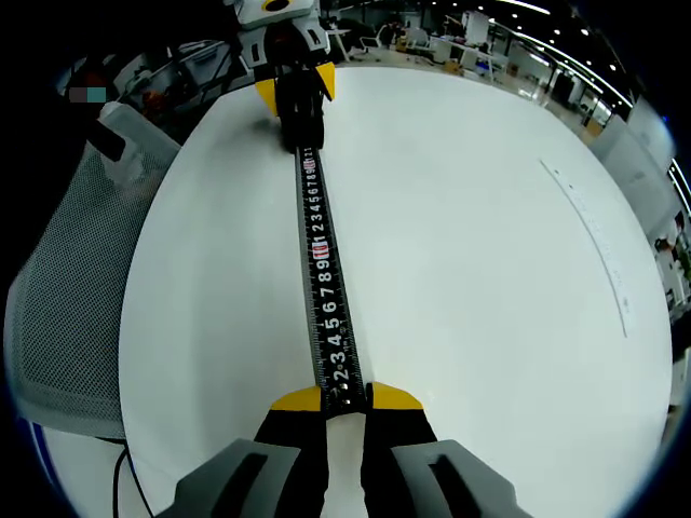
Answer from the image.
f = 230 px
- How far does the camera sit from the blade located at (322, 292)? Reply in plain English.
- The range from the camera to the blade located at (322, 292) is 13.3 cm.
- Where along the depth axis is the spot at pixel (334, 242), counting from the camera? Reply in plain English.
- From where the picture was taken, the spot at pixel (334, 242) is about 14.7 cm away.
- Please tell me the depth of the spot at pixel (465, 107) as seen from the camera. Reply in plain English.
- The camera sees the spot at pixel (465, 107) at a depth of 26.0 cm.
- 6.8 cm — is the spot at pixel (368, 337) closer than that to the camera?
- no
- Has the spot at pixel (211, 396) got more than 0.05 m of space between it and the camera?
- yes
